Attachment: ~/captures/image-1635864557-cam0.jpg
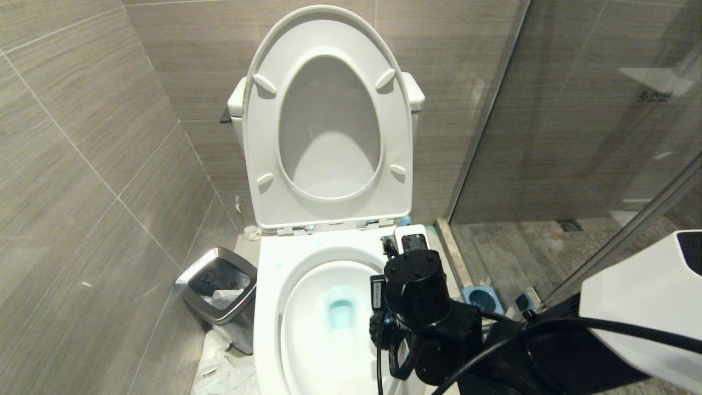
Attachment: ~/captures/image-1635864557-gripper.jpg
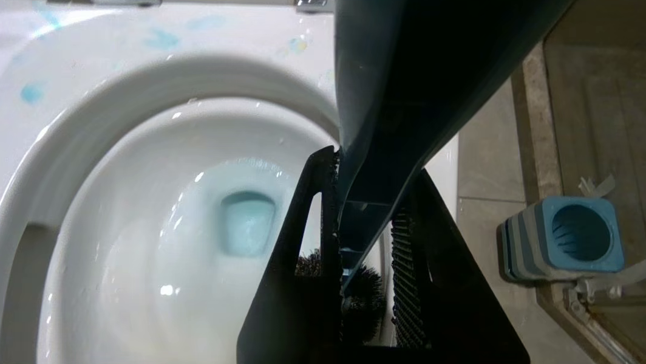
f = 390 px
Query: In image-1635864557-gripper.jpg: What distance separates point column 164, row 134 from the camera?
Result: 36.3 cm
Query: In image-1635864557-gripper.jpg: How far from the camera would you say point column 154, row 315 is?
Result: 33.9 cm
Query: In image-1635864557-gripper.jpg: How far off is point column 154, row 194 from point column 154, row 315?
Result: 10.9 cm
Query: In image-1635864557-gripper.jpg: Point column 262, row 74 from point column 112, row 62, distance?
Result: 12.0 cm
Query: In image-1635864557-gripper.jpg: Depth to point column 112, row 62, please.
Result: 31.2 cm
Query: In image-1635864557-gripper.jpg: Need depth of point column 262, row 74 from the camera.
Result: 33.8 cm
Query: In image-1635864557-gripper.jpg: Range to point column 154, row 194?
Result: 36.9 cm
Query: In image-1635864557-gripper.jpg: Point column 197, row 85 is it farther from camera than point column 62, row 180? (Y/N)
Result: Y
